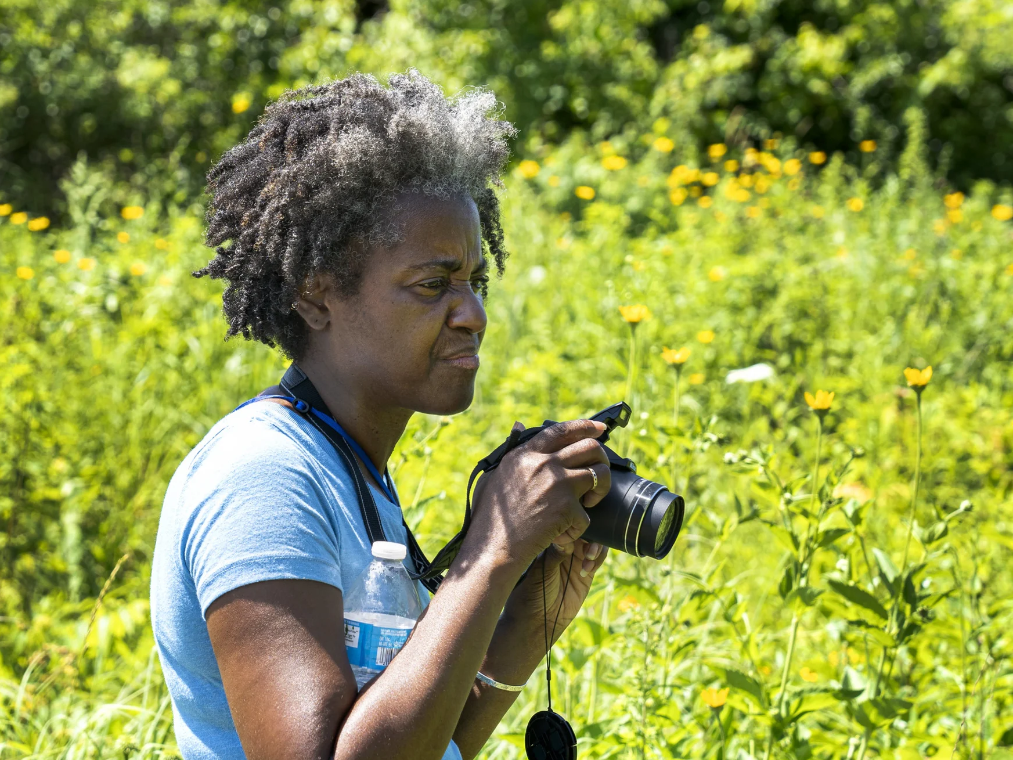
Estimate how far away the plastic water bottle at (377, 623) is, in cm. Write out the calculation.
Edges: (407, 551), (350, 665)
Actual size ≈ 10.4 cm
Size in pixels = √((407 - 350)² + (665 - 551)²) = 127 px
Focal length ≈ 3150 px
Depth = focal length · actual size / size in pixels = 3150 · 10.4 / 127 = 258.0 cm
